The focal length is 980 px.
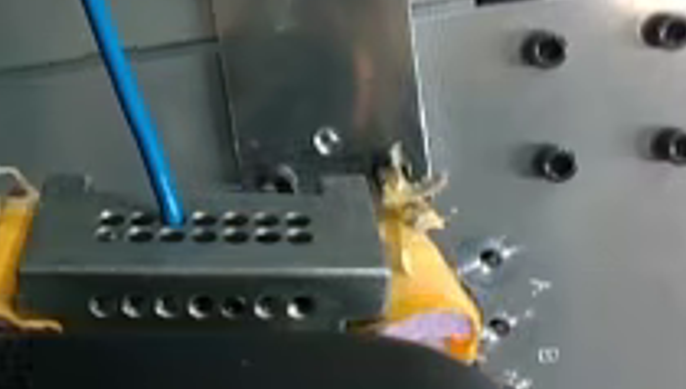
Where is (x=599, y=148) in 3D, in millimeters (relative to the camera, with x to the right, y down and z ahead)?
(66, -12, 269)

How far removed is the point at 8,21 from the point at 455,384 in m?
0.208

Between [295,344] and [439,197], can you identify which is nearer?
[295,344]

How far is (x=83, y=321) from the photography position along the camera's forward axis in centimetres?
11.0

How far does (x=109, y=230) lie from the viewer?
0.114 m

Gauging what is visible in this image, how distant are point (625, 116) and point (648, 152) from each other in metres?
0.011

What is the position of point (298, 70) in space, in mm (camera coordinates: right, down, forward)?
(-12, -33, 258)

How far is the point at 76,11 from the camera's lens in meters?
0.256

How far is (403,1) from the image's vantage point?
254mm

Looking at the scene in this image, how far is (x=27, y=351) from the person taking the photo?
82mm

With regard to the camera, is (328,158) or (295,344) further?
(328,158)

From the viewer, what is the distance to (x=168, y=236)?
114mm

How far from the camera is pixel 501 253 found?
275mm

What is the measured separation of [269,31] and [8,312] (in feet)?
0.523

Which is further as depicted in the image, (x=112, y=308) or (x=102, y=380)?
(x=112, y=308)

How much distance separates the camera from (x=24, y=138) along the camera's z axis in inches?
10.38

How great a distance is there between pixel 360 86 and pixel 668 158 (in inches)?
3.17

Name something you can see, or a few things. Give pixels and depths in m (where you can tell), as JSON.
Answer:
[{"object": "bolted metal plate", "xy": [311, 17], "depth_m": 0.255}, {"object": "grey connector", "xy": [197, 263], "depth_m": 0.109}, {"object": "blue cable", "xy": [99, 17]}]
